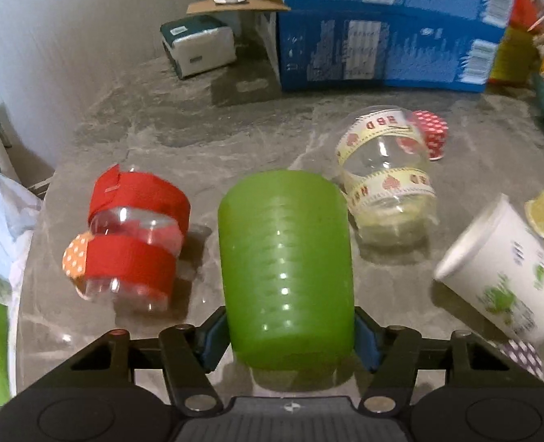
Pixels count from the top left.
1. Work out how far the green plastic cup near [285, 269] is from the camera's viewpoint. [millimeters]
Around 120 mm
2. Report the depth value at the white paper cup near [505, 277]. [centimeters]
Around 12.4 cm
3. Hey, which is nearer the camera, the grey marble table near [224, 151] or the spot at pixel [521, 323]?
The spot at pixel [521, 323]
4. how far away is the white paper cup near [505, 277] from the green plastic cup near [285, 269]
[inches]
Around 4.7 in
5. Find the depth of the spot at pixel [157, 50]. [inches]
Around 18.1 in
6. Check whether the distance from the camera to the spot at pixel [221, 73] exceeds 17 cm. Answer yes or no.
Yes
